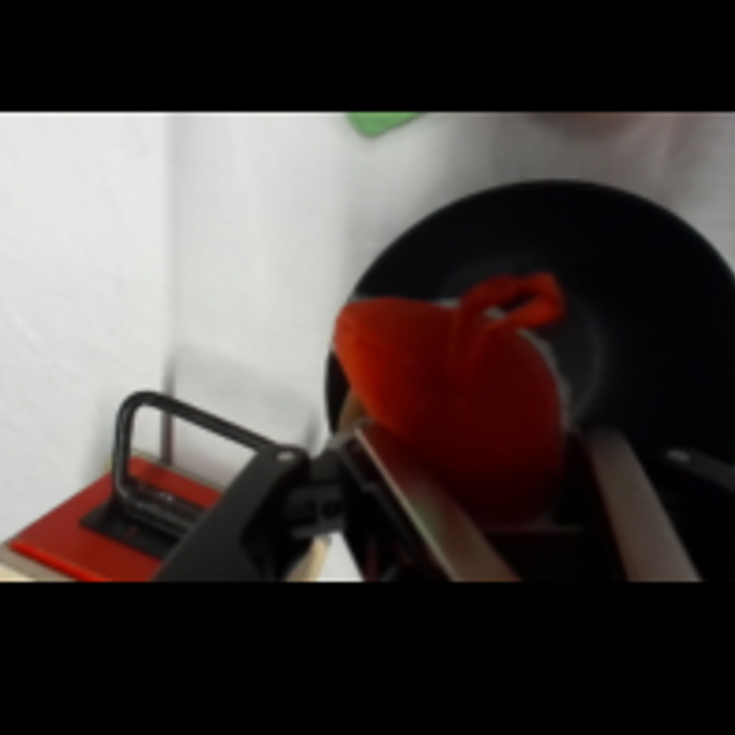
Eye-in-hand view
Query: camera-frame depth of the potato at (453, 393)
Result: approximately 4.4 inches
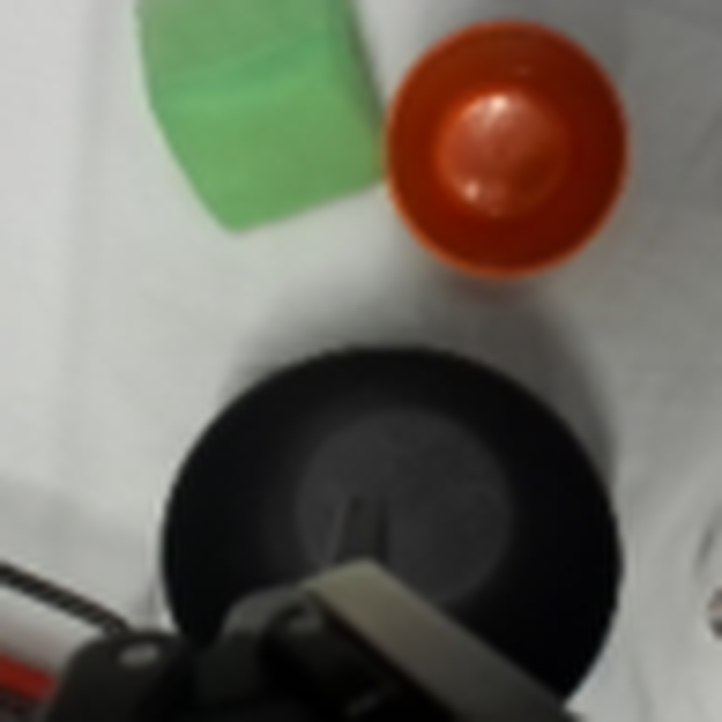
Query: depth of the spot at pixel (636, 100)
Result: approximately 13.9 inches
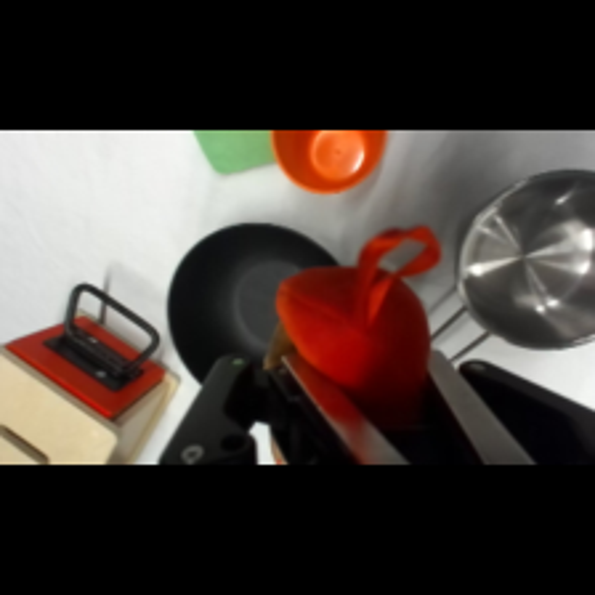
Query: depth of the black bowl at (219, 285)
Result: approximately 12.8 inches
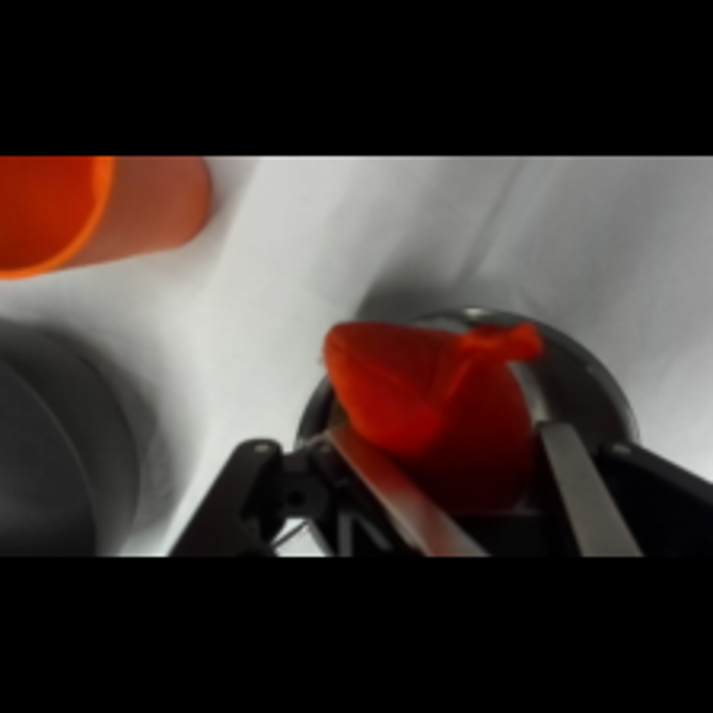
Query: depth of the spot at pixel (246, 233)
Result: approximately 7.1 inches
